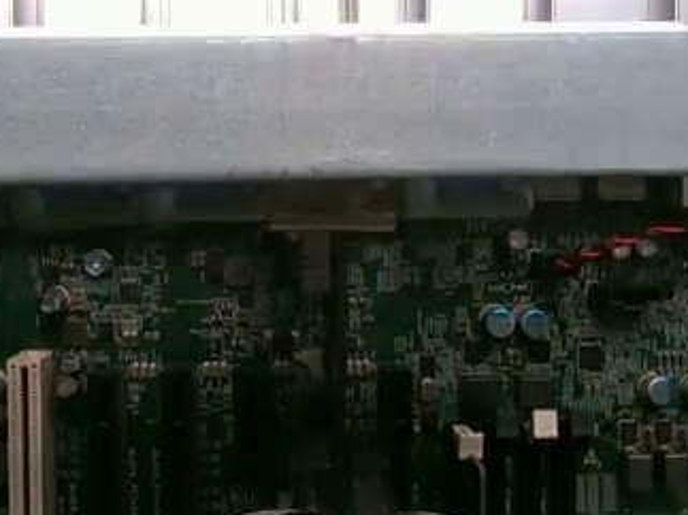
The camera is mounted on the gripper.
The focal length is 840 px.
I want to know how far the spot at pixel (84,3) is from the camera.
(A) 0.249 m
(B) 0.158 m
(A)
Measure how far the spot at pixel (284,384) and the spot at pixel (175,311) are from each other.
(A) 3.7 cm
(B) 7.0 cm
(A)
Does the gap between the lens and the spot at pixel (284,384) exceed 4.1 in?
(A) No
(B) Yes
(B)
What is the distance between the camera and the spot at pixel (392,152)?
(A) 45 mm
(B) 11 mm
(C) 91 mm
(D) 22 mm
(C)
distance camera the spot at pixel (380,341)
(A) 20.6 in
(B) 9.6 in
(B)
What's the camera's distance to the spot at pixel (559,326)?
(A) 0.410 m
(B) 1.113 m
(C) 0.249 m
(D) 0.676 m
(C)
